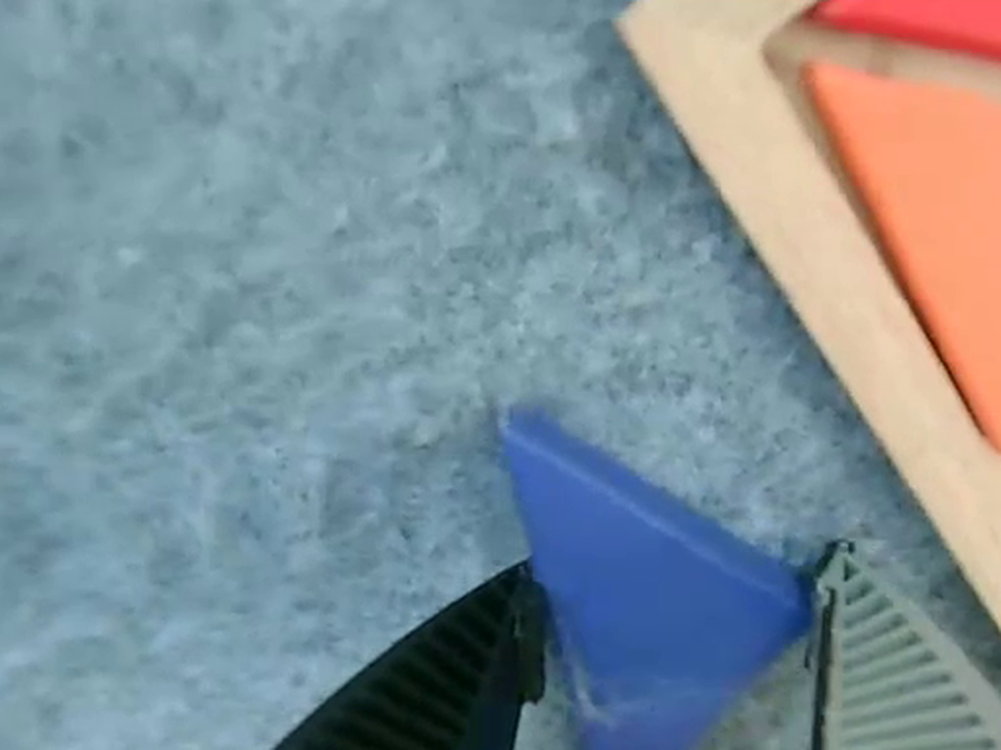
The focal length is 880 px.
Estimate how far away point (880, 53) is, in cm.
8.4
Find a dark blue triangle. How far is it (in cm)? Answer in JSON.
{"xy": [670, 611], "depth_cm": 11.4}
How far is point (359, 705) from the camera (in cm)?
9.5
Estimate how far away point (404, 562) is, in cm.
11.8
